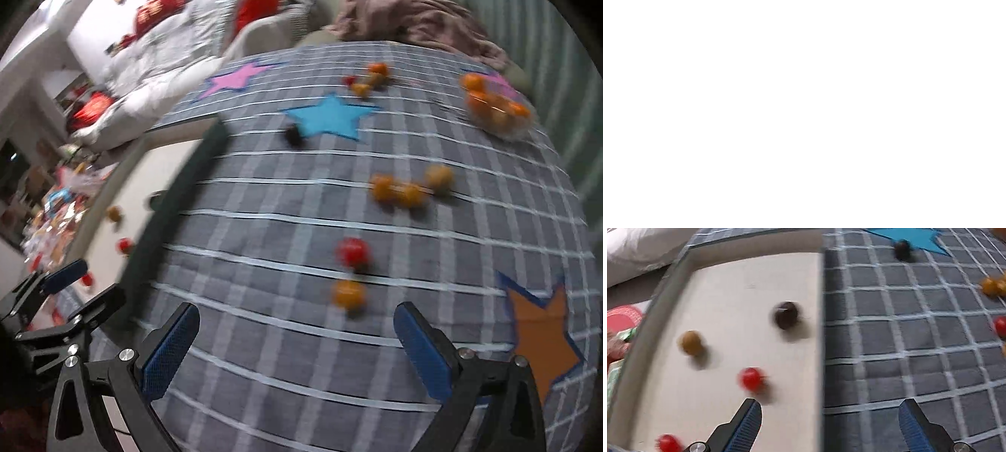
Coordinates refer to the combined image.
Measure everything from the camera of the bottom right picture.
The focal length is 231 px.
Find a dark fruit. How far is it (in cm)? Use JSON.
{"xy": [786, 314], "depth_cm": 19.9}
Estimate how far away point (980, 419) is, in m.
0.154
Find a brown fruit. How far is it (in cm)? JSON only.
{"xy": [690, 342], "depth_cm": 18.7}
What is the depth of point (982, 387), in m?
0.170
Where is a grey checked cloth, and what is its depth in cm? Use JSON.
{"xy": [902, 347], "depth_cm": 19.9}
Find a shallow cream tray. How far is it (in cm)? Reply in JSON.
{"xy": [783, 435], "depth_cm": 16.1}
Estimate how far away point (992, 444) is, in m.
0.140
